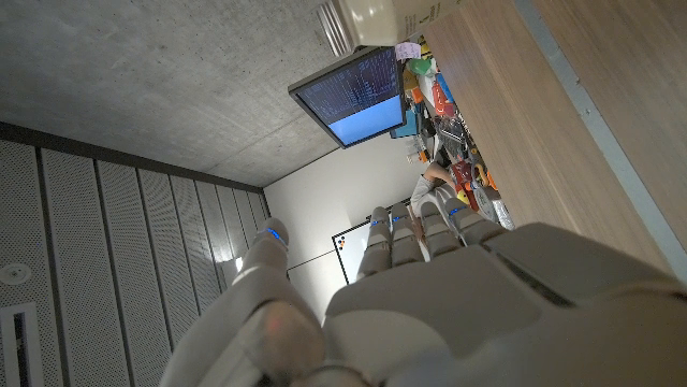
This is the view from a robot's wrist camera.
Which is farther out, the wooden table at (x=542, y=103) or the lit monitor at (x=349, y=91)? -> the lit monitor
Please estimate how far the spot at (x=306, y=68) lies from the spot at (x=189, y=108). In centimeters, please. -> roughly 68.0 centimeters
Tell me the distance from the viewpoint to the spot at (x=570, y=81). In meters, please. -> roughly 0.211 meters
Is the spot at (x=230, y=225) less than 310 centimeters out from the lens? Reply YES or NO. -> YES
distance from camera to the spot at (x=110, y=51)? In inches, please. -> roughly 36.4 inches
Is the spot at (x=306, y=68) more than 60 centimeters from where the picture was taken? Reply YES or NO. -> YES
